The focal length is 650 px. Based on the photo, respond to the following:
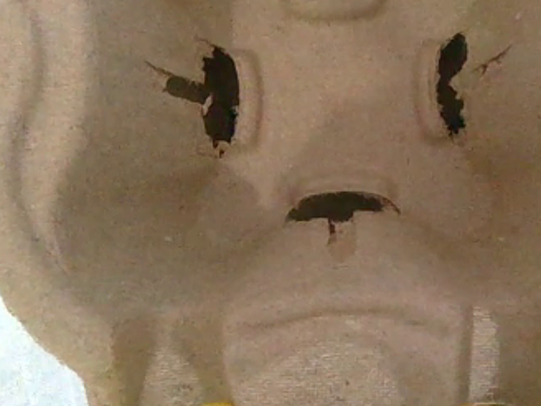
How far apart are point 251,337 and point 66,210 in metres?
0.032

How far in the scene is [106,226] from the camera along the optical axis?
0.102 meters

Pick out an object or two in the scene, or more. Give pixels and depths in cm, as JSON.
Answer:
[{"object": "top carrier", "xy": [332, 99], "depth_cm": 12.8}]

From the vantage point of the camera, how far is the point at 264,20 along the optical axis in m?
0.127

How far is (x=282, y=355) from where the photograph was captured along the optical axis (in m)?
0.090

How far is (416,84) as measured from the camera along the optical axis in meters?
0.126

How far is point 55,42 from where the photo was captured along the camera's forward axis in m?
0.097

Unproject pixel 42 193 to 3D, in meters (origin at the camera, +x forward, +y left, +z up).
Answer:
(0.095, 0.032, 0.001)

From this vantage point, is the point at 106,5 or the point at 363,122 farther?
the point at 363,122

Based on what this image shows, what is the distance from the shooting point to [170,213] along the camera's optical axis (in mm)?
114

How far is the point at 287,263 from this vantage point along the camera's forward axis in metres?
0.102

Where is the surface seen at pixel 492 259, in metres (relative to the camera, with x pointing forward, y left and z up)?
(0.104, -0.037, -0.009)

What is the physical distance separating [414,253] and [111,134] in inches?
2.01

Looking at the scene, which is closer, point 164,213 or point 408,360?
point 408,360

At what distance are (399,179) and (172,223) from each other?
0.044 meters

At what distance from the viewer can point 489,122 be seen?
0.112 m

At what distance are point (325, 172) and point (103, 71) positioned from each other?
4.6 cm
